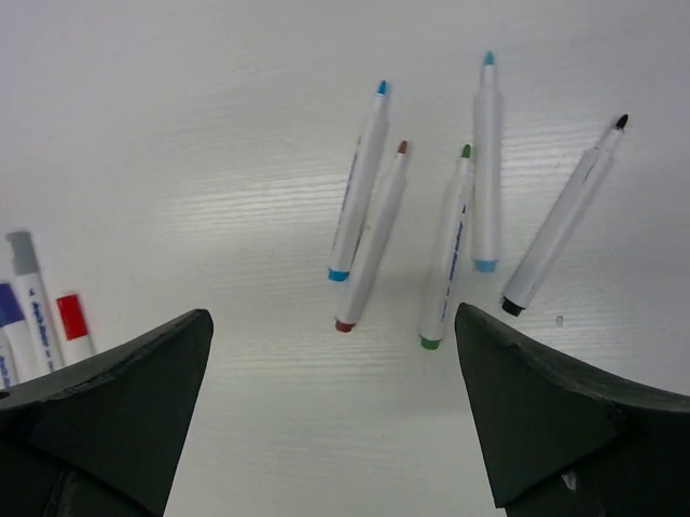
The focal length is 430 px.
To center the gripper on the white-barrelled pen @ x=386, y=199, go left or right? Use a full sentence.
The white-barrelled pen @ x=386, y=199 lies to the gripper's right.
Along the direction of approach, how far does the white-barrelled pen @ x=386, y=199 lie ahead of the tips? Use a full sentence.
In the gripper's forward direction, the gap from the tips to the white-barrelled pen @ x=386, y=199 measures 10.0 cm.
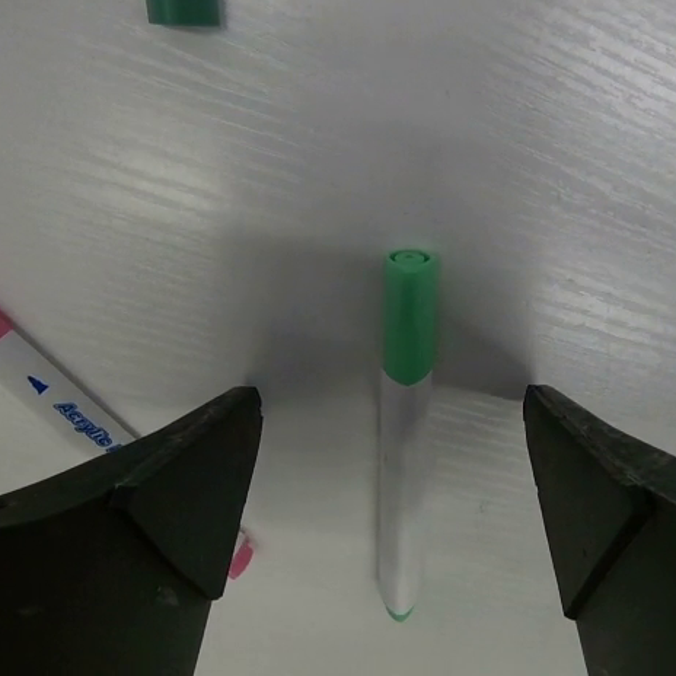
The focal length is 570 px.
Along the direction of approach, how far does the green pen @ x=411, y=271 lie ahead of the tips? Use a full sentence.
In the gripper's forward direction, the gap from the tips to the green pen @ x=411, y=271 measures 1.0 cm.
